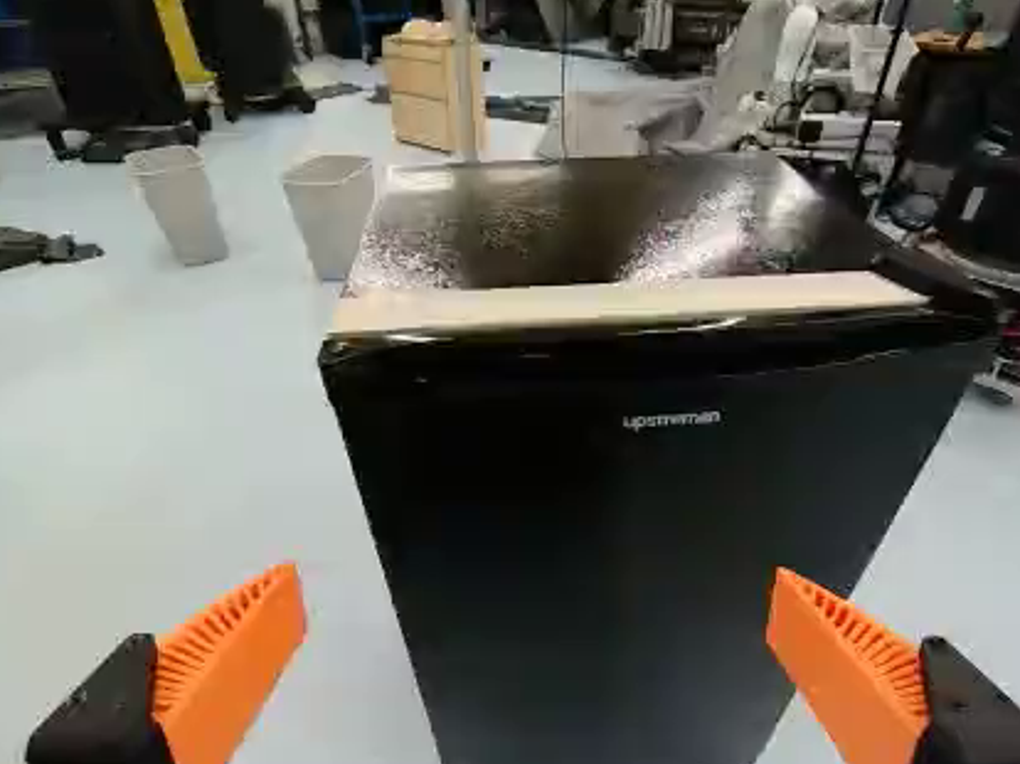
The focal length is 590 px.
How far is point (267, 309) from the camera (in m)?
2.100
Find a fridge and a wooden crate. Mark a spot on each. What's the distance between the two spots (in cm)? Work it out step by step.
Fridge: pixel (644, 540), depth: about 51.7 cm
Wooden crate: pixel (437, 89), depth: about 327.0 cm
Difference in the image plane: about 222.4 cm
Depth difference = 327.0 - 51.7 = 275.3 cm
Distance = sqrt(difference in the image plane^2 + depth difference^2) = sqrt(222.4^2 + 275.3^2) = 353.9 cm
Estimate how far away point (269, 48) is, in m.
4.150
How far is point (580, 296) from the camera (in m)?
0.441
